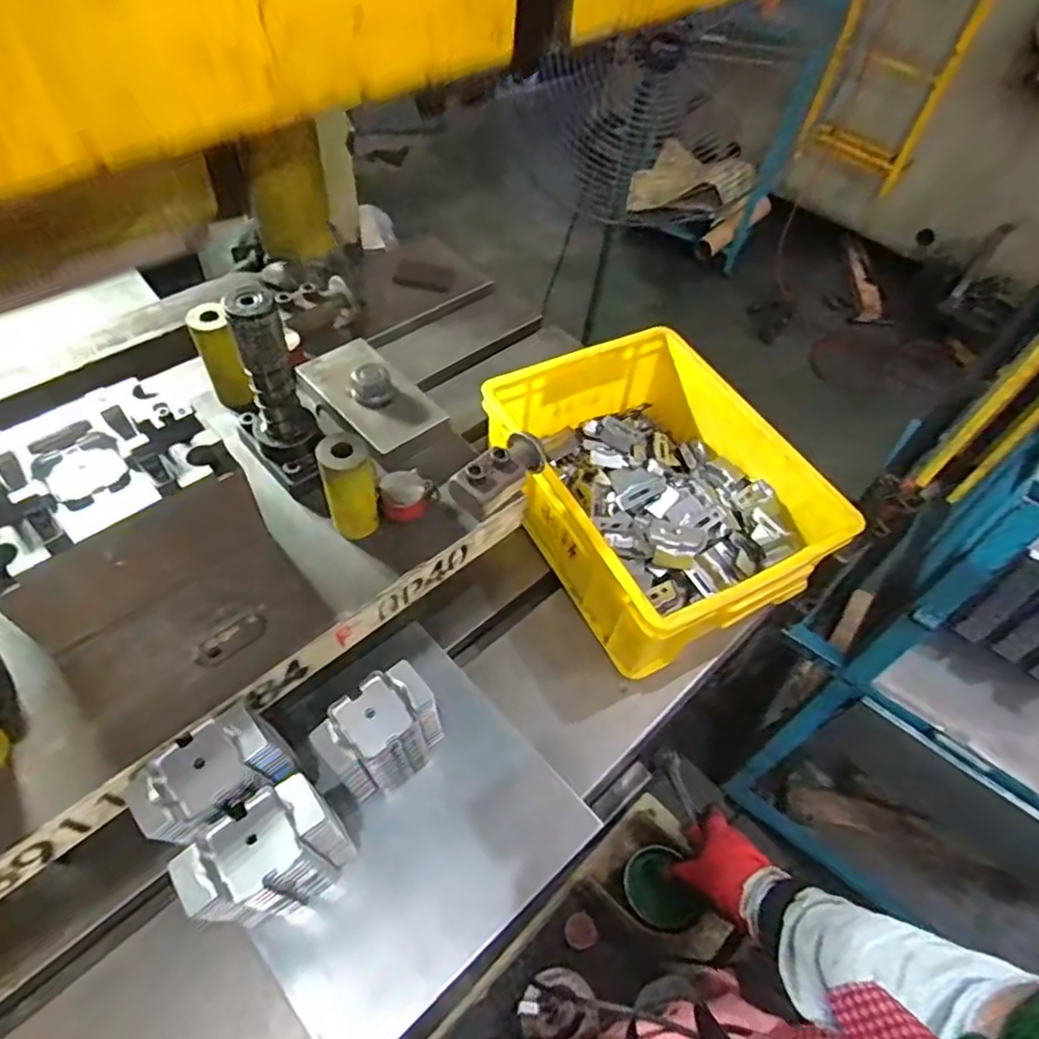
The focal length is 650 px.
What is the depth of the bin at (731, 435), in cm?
71.2
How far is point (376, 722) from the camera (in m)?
0.509
